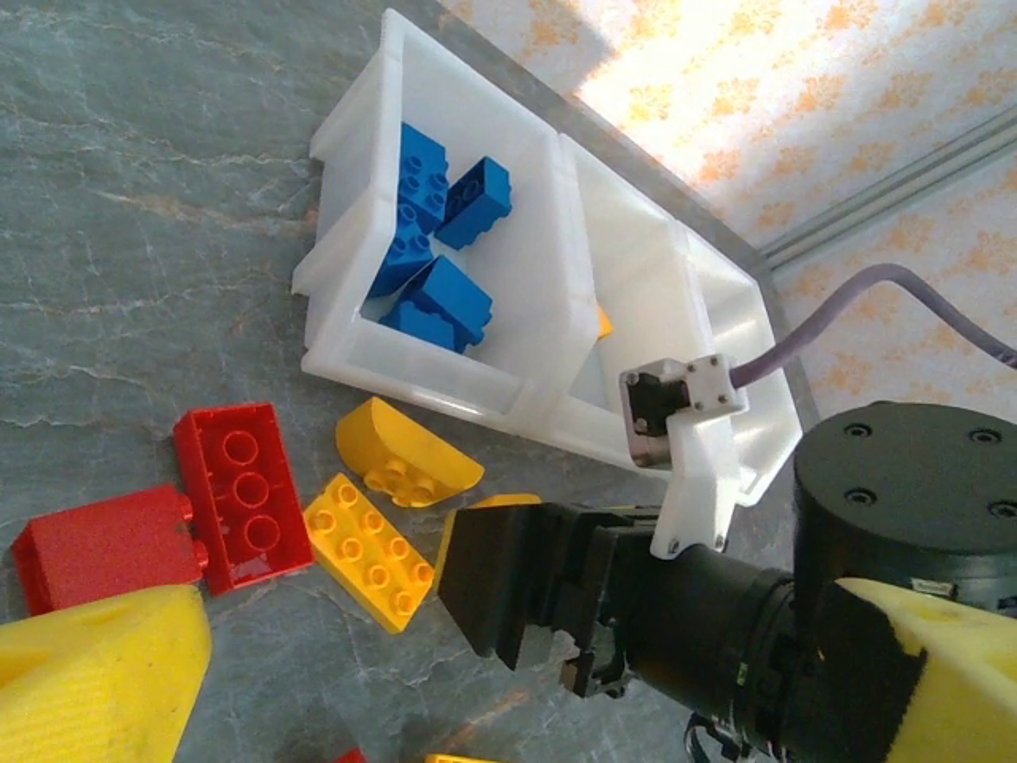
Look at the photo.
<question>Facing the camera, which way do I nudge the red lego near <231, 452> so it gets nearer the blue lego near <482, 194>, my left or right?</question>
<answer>left</answer>
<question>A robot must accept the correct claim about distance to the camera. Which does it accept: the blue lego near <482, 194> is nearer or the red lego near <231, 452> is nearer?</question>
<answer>the red lego is nearer</answer>
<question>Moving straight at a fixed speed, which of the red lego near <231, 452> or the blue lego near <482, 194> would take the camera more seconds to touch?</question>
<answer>the blue lego</answer>
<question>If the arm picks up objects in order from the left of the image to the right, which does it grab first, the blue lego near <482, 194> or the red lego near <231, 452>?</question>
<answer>the red lego</answer>
